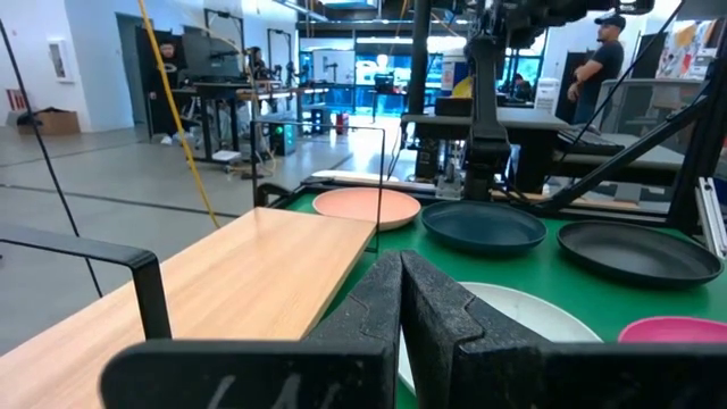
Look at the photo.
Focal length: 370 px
Q: How far sideways, vertically and forward or back is the white plate at (559, 327) from the tool tip?
A: Right by 182 mm / down by 181 mm / forward by 207 mm.
